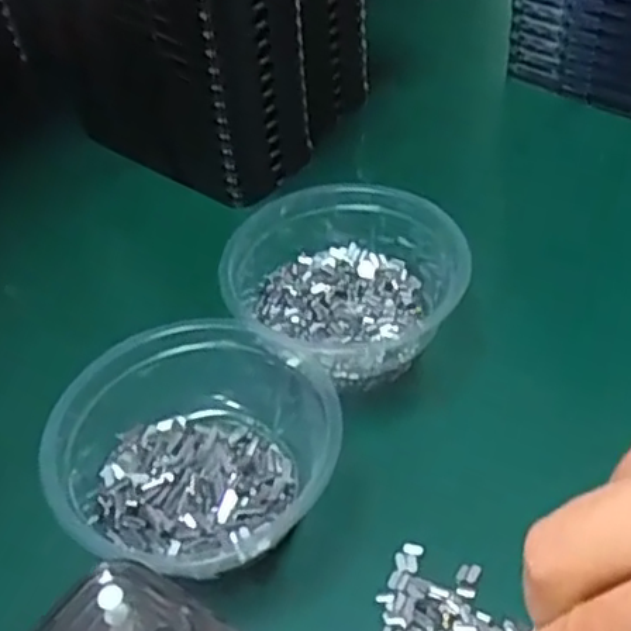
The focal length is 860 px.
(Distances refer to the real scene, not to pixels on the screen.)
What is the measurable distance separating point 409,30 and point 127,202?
0.265m

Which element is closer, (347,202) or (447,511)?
(447,511)

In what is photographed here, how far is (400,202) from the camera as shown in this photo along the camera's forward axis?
1.384 feet

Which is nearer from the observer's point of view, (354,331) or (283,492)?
(283,492)

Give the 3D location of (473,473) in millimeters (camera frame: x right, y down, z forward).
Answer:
(70, 70, 379)

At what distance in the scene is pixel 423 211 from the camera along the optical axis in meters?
0.420

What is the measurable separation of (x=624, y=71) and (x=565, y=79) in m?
0.042

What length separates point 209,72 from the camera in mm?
444

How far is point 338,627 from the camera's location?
0.322 m

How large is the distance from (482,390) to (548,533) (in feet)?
0.795

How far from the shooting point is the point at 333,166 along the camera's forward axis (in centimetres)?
53.0

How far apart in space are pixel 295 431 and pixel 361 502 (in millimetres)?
40

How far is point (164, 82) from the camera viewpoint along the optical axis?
47.2cm

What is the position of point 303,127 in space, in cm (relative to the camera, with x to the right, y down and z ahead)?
(-0.7, -11.6, 52.5)

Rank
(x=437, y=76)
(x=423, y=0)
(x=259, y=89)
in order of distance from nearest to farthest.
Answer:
(x=259, y=89), (x=437, y=76), (x=423, y=0)

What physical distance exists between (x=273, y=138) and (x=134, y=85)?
0.282ft

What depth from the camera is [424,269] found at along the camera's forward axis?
0.430 meters

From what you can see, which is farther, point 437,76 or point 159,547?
point 437,76

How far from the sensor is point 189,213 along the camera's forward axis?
519mm

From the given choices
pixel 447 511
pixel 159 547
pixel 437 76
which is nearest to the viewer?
pixel 159 547

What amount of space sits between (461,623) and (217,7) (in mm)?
301

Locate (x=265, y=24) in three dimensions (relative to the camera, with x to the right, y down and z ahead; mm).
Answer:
(-26, -153, 446)

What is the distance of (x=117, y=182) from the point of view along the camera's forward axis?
545mm
